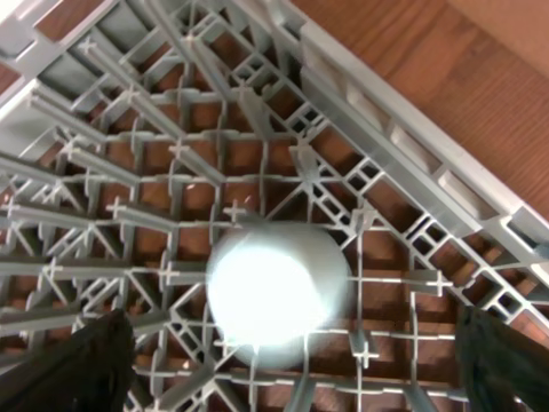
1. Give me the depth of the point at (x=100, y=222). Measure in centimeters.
I'd estimate 31.3 centimeters.
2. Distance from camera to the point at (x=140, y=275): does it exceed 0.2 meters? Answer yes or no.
Yes
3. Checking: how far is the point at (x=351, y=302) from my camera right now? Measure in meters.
It's 0.276 meters away.
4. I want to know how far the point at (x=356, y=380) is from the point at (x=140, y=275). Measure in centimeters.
About 18.4 centimeters.
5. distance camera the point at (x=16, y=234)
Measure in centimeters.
The camera is 32.5 centimeters from the point at (x=16, y=234).
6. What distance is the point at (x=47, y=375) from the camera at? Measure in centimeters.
The point at (x=47, y=375) sits about 6.4 centimeters away.
